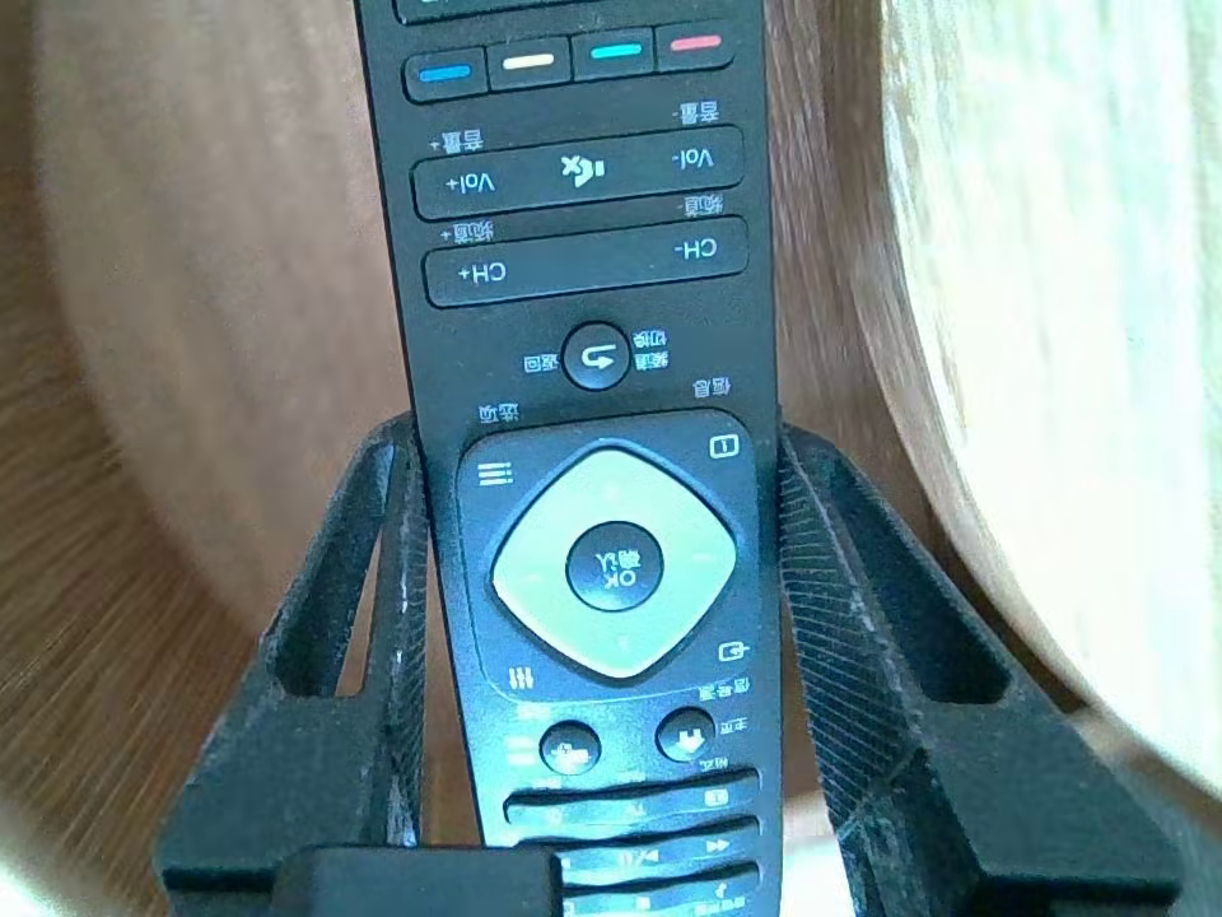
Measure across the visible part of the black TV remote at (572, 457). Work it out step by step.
True size ≈ 4.7 cm
Edges: (425, 463), (775, 450)
Size in pixels = √((775 − 425)² + (463 − 450)²) = 350 px
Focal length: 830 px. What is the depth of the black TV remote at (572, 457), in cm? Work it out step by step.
Distance = focal length × true size / size in pixels = 830 × 4.7 / 350 = 11.1 cm
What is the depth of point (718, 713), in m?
0.117
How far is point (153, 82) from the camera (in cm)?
20.6
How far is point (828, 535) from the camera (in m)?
0.095
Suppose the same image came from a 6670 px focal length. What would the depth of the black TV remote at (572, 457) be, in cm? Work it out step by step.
Distance = focal length × true size / size in pixels = 6670 × 4.7 / 350 = 89.6 cm
